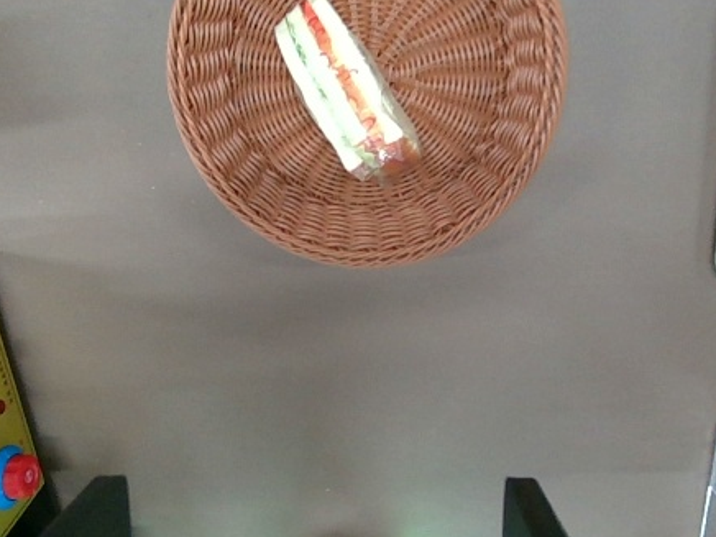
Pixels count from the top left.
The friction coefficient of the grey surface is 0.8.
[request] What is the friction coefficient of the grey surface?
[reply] 0.8
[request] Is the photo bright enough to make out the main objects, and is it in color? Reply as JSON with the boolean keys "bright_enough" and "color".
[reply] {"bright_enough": true, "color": true}
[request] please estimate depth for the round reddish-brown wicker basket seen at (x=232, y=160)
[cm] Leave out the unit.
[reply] 51.7
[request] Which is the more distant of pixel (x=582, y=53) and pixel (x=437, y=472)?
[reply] pixel (x=437, y=472)
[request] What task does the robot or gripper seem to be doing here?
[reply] It seems to be putting a wrapped sandwich into a basket or taking it out.
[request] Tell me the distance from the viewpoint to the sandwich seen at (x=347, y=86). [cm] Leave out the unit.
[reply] 43.4
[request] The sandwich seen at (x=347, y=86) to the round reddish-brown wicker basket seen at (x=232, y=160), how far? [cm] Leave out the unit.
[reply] 13.0
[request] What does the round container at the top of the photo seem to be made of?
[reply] Woven wicker
